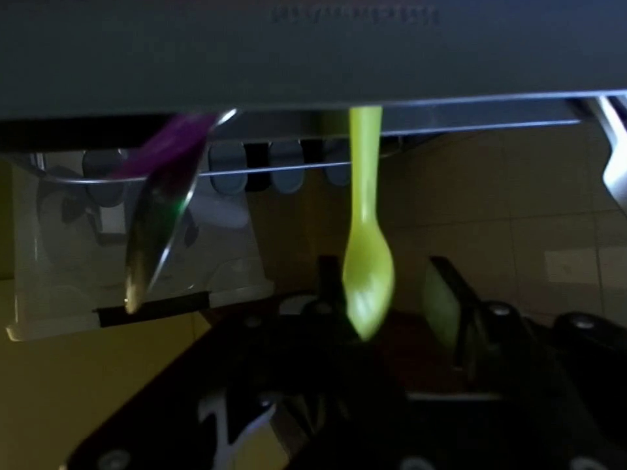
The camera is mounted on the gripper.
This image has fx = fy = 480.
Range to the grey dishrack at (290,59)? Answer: ~4.9 inches
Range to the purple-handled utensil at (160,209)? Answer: ~5.5 inches
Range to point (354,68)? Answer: ~5.1 inches
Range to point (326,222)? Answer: ~39.6 inches
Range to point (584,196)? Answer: ~18.6 inches
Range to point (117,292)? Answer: ~22.2 inches
